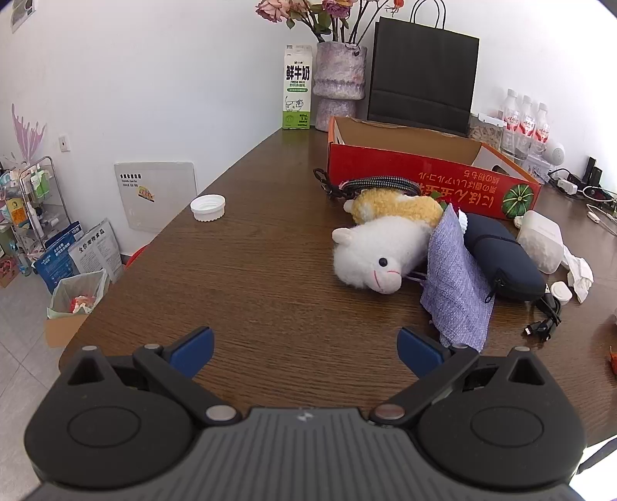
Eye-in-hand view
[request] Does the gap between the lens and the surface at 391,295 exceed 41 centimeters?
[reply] No.
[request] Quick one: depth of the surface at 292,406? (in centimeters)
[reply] 15.4 centimeters.
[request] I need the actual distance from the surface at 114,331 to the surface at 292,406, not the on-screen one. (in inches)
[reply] 5.9 inches.
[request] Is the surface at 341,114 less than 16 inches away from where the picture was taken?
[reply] No.
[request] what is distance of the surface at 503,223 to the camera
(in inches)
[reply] 13.8 inches.
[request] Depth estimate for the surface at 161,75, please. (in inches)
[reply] 29.3 inches.
